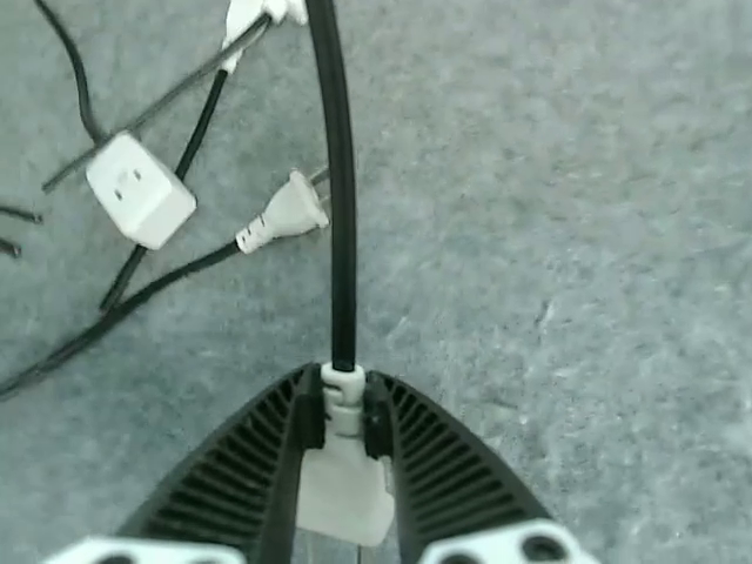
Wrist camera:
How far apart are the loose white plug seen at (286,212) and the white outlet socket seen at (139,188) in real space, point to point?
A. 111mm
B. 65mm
B. 65mm
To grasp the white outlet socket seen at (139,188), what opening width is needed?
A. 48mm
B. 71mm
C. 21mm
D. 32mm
D. 32mm
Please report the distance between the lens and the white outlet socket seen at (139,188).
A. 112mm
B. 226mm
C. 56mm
B. 226mm
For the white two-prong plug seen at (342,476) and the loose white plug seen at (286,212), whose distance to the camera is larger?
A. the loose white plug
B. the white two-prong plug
A. the loose white plug
